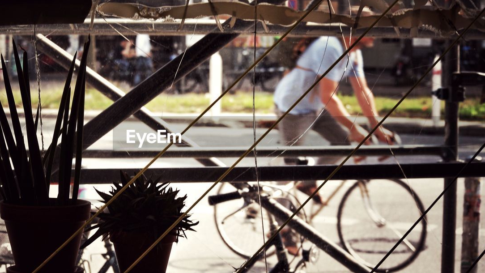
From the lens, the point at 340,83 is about 2.3 meters away.
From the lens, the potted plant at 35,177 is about 1.7 meters away.
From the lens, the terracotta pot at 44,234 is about 1.7 meters away.
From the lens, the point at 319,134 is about 2.3 meters away.
